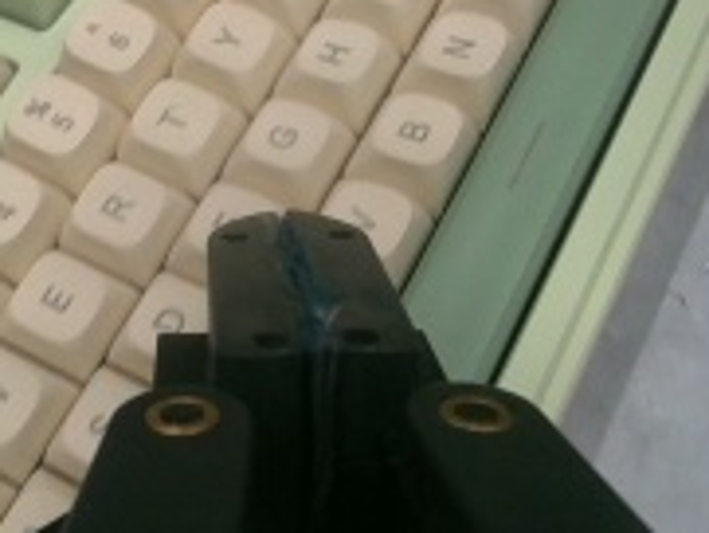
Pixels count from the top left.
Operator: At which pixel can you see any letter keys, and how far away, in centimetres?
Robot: (189, 123), 14.6 centimeters
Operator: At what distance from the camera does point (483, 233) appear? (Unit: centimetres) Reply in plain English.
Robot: Roughly 13.7 centimeters from the viewpoint.
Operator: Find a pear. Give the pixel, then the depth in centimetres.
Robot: I can't see the pear here.
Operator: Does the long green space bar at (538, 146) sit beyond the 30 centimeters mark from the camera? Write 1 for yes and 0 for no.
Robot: 0
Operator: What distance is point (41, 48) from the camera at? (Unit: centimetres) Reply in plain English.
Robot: 15.9 centimeters.
